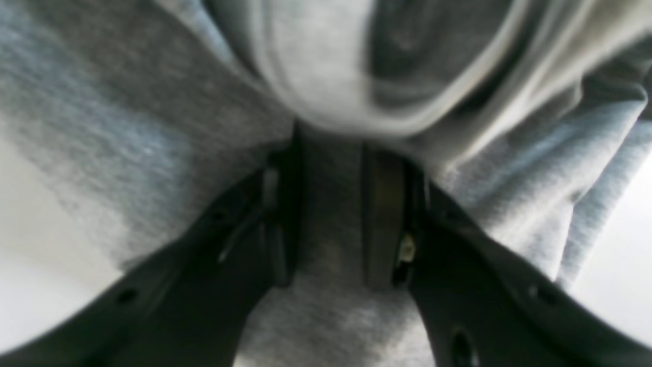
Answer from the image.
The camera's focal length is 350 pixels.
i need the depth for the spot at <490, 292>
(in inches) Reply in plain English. It's 2.5 inches away.
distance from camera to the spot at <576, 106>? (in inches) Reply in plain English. It's about 5.0 inches away.
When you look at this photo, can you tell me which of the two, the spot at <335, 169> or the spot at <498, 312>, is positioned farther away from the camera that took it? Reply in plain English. The spot at <335, 169> is more distant.
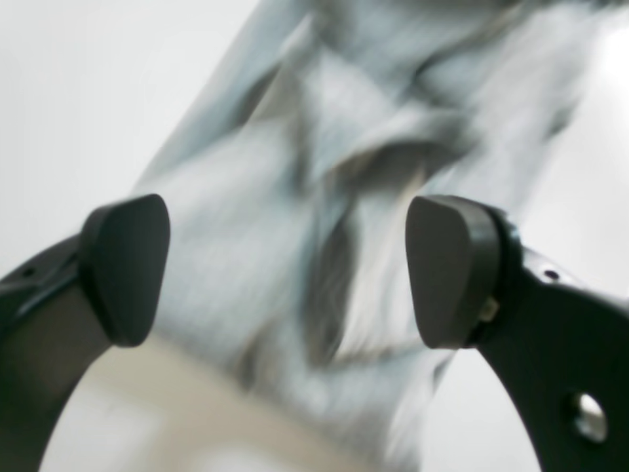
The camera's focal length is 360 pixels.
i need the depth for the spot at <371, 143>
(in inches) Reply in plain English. It's 8.8 inches away.
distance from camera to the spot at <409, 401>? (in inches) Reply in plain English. It's about 8.4 inches away.
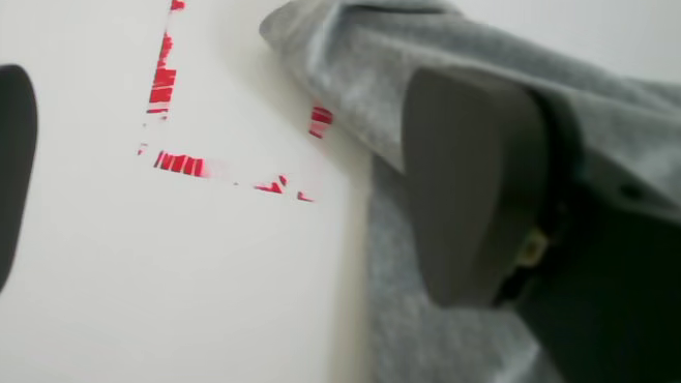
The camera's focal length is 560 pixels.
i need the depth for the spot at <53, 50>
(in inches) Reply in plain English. It's 9.3 inches away.
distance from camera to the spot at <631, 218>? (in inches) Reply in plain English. It's about 2.8 inches away.
